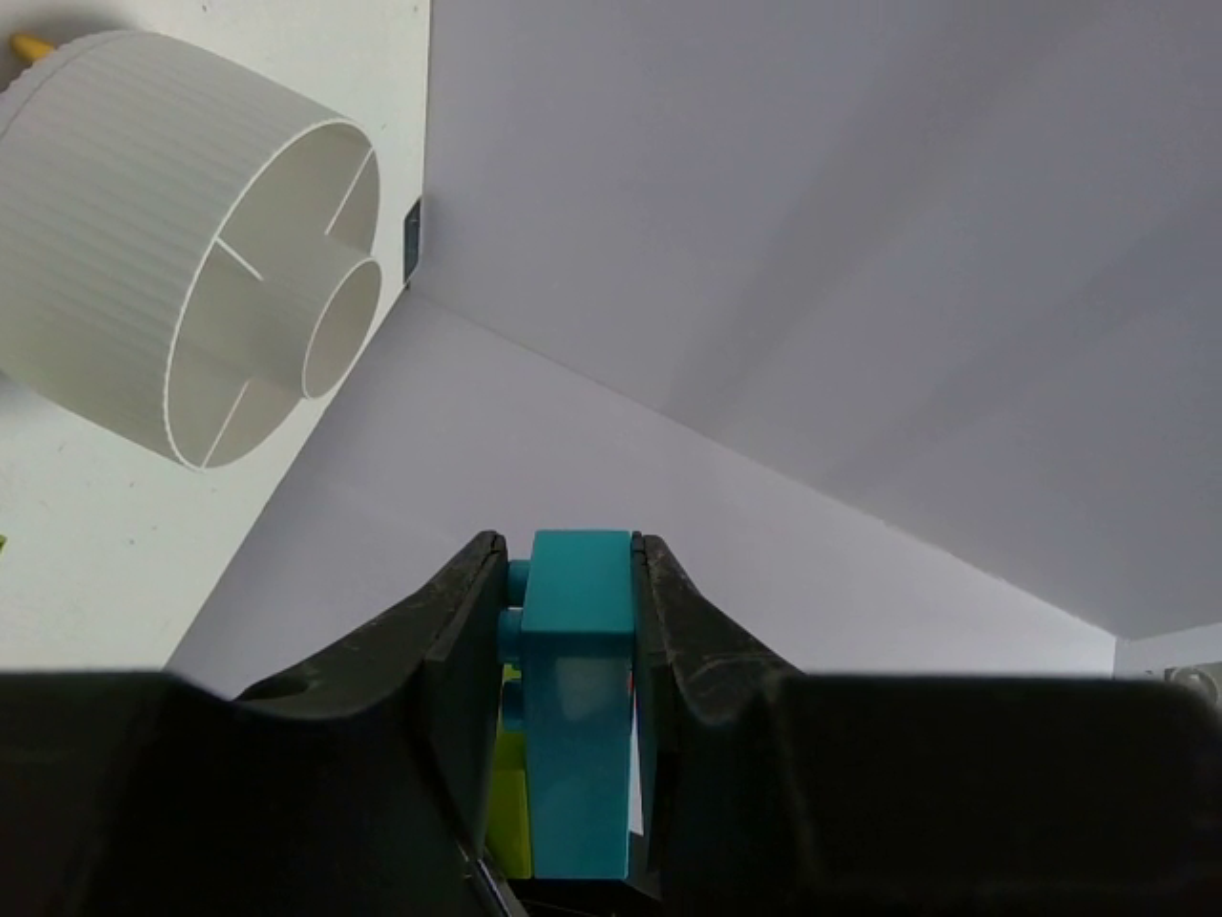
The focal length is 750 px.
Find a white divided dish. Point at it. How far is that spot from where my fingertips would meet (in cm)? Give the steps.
Where the fingertips would meet: at (569, 550), depth: about 14.9 cm
White divided dish: at (193, 276), depth: about 22.3 cm
Forward = object depth - fingertip depth = 22.3 - 14.9 = 7.4 cm
Right of the fingertips: about -11.6 cm
Down from the fingertips: about -7.4 cm
Straight-line distance = sqrt(forward^2 + right^2 + down^2) = sqrt(7.4^2 + (-11.6)^2 + (-7.4)^2) = 15.6 cm
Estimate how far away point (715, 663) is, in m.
0.08
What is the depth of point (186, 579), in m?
0.58
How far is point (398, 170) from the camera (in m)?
0.62
